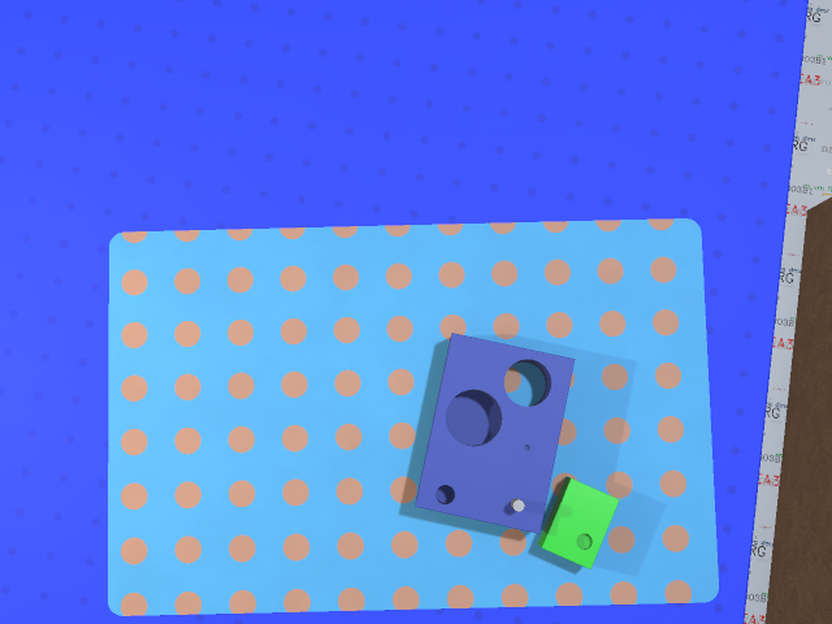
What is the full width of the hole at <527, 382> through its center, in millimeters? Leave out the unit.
38
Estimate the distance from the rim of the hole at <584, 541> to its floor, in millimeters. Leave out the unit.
5
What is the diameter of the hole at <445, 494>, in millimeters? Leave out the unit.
16
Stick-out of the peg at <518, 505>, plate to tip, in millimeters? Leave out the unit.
21
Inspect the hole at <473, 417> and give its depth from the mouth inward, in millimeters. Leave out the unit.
32
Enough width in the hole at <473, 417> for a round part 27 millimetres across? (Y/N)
Y
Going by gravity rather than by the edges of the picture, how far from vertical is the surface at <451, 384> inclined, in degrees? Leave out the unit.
90
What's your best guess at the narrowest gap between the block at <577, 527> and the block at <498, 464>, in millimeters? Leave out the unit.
7
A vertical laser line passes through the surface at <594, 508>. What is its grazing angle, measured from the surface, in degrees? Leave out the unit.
90
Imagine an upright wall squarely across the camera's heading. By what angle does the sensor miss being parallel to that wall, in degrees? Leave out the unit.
84
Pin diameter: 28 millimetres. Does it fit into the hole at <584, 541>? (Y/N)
N
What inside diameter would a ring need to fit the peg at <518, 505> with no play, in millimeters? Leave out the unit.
9
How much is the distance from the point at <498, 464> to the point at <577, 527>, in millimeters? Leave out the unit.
82
